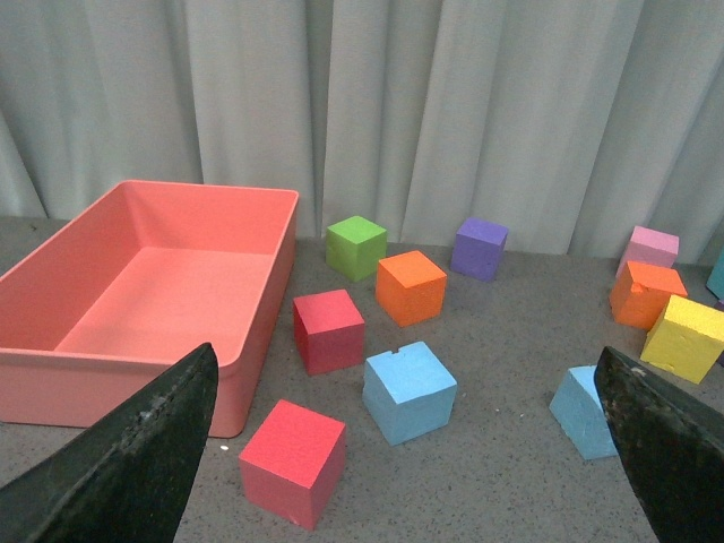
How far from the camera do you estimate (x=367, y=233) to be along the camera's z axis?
24.09 inches

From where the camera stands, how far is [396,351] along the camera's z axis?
1.673 ft

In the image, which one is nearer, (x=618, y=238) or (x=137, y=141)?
(x=137, y=141)

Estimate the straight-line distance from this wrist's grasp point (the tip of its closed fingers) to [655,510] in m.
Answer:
0.054

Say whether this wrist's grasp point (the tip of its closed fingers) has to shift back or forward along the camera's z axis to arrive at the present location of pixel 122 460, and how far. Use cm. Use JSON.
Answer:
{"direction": "back", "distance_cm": 3.6}

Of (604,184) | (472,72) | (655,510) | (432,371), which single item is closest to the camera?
(655,510)

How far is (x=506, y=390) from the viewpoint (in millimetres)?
470

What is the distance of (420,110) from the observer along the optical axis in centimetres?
61.2

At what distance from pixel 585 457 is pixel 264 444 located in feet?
0.939

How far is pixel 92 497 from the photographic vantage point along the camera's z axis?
0.196 ft

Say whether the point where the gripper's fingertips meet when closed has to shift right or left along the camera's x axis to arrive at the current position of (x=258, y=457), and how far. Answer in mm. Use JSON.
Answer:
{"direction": "left", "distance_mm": 84}

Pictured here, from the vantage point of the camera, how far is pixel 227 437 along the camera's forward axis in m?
0.397

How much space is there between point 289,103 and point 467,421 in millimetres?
453

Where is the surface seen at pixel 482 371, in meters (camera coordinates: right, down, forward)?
(0.132, 0.102, 0.491)

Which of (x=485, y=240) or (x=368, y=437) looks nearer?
(x=368, y=437)

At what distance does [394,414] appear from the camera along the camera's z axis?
0.382 meters

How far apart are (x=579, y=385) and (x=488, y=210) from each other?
1.128ft

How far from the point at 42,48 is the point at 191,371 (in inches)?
28.51

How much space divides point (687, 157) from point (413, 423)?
1.851ft

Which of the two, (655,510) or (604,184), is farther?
(604,184)

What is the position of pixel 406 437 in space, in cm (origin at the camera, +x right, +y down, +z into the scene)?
(4.1, 14.3, 40.6)

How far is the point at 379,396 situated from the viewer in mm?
403

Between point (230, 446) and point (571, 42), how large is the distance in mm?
592

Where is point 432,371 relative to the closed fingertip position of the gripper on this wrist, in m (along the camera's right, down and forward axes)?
(0.054, 0.065, 0.302)

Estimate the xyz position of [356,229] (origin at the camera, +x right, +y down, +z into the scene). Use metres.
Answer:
(-0.006, -0.067, 0.620)

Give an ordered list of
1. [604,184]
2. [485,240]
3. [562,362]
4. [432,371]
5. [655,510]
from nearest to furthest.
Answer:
1. [655,510]
2. [432,371]
3. [562,362]
4. [485,240]
5. [604,184]

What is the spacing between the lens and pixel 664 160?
61.3cm
